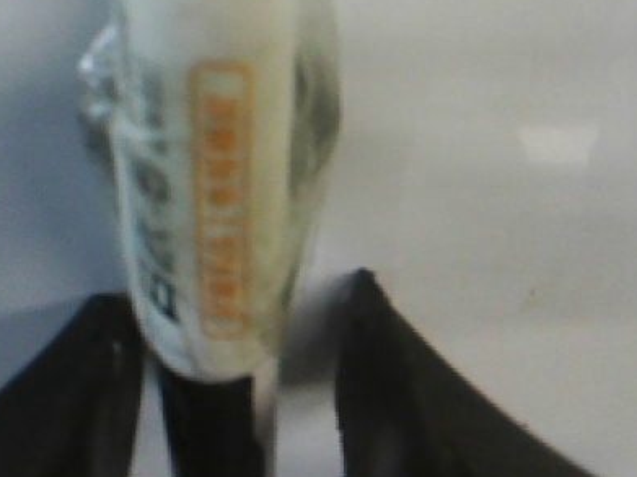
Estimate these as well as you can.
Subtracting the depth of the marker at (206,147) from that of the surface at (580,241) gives 0.046 m.
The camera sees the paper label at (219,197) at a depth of 0.086 m.
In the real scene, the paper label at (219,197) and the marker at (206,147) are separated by 0.007 m, point to point.
